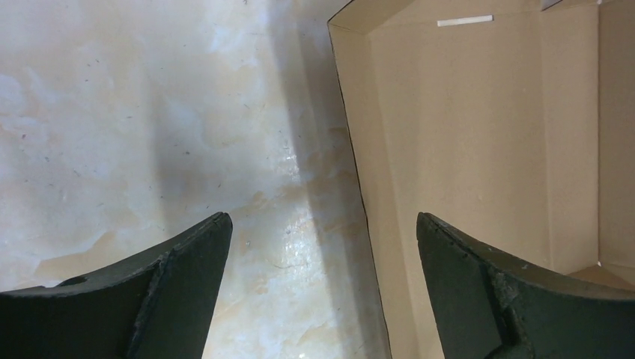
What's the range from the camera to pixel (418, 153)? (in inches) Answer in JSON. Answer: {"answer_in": 8.8}
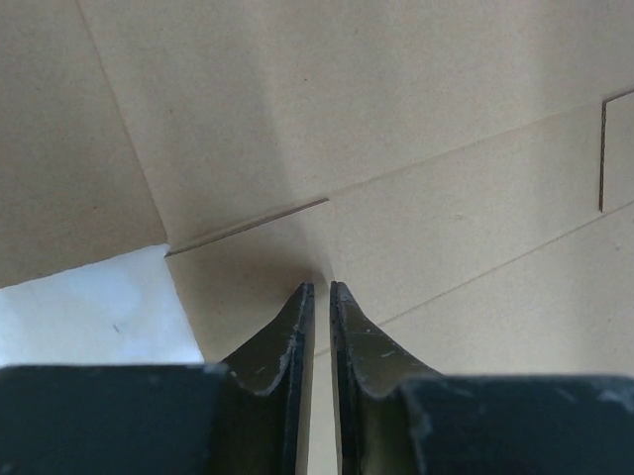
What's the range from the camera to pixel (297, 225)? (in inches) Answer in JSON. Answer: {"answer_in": 5.7}
